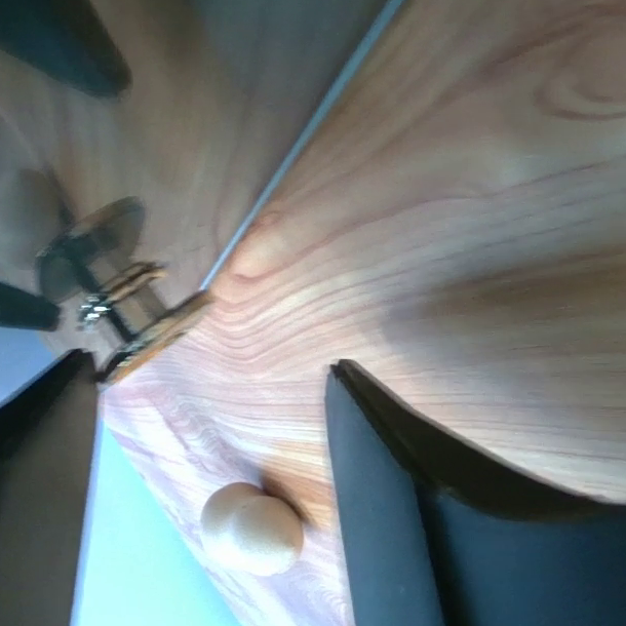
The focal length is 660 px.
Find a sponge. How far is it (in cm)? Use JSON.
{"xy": [250, 529], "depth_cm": 28.8}
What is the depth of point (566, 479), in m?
0.129
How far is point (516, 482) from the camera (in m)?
0.078
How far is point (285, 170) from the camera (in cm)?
15.0
